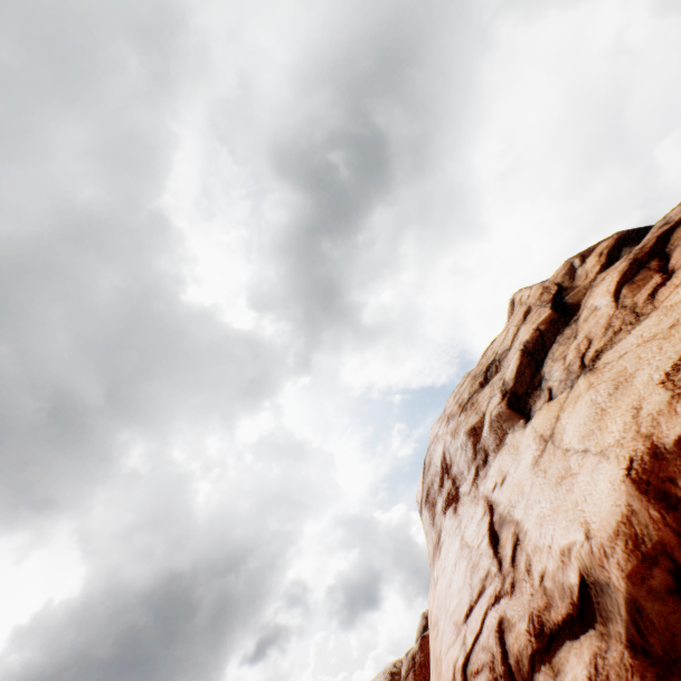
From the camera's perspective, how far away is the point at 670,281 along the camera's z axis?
6.11 meters

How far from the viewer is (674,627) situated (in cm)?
361

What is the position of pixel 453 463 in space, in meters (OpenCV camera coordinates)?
(3.84, 4.13, 11.83)

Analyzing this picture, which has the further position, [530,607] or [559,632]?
[530,607]

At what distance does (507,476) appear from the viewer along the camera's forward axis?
27.3ft

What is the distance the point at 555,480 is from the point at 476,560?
292 cm

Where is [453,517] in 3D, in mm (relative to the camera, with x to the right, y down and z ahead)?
(3389, 5224, 10421)

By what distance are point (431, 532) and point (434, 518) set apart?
0.49 meters

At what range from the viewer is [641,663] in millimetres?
3772

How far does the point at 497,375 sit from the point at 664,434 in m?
9.00

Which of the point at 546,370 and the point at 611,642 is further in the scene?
the point at 546,370

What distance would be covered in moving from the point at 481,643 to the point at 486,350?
13.5 metres

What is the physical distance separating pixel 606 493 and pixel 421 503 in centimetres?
985

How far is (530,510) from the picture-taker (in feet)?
21.3

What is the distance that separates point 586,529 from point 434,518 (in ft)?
25.5

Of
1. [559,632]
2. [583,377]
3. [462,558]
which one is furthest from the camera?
[462,558]

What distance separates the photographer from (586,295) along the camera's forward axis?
9.19 metres

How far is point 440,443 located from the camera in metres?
13.6

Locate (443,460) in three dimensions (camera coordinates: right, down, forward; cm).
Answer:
(372, 427, 1257)

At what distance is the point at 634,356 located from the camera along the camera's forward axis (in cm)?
558

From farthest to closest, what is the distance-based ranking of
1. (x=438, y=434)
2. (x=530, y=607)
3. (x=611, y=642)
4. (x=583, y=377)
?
(x=438, y=434)
(x=583, y=377)
(x=530, y=607)
(x=611, y=642)

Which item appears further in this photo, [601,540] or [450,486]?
[450,486]

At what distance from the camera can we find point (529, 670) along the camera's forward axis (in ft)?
16.3
